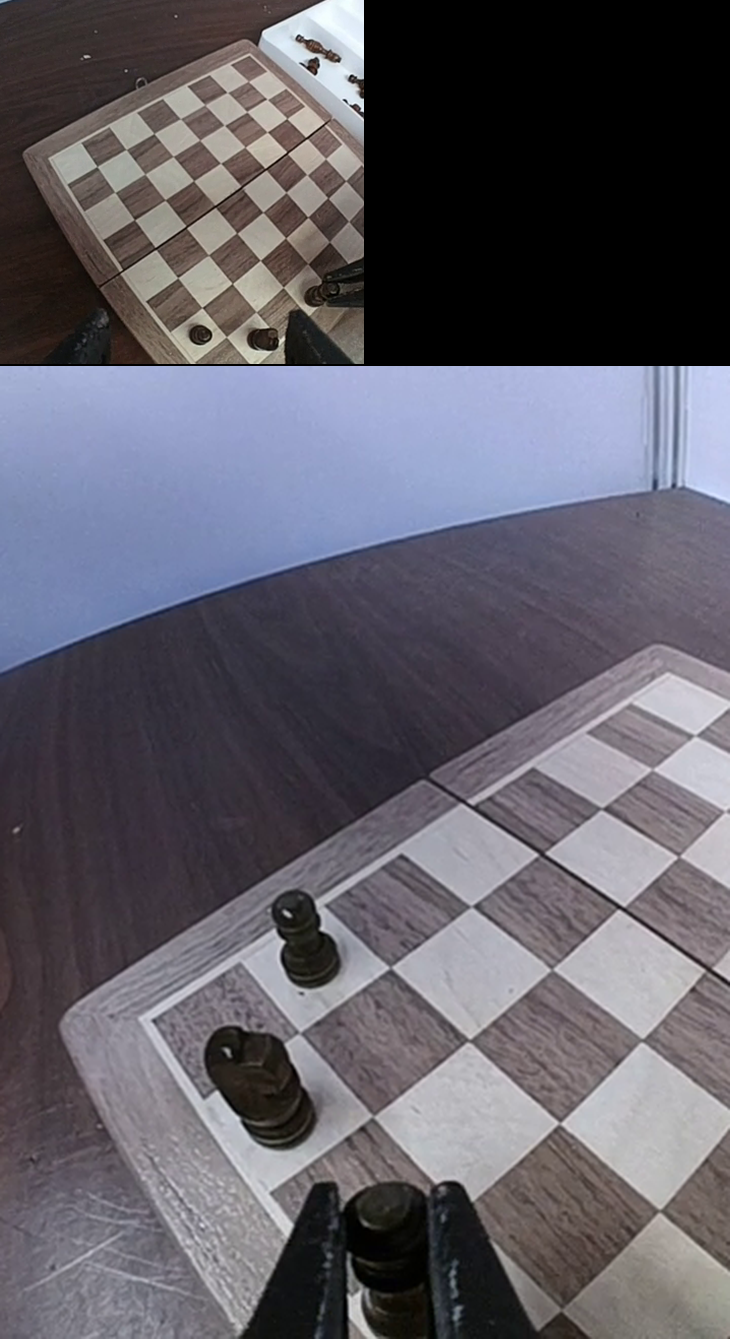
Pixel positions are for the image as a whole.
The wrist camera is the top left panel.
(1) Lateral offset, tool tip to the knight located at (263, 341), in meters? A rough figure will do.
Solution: right by 0.05 meters
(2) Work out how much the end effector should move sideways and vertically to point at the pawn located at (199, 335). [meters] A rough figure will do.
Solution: right by 0.00 meters, then down by 0.13 meters
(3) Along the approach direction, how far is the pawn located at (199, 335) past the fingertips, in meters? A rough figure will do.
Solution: 0.09 meters
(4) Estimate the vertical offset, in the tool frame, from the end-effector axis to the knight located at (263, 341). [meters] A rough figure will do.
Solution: down by 0.12 meters
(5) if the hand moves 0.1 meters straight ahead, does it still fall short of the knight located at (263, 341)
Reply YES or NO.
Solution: NO
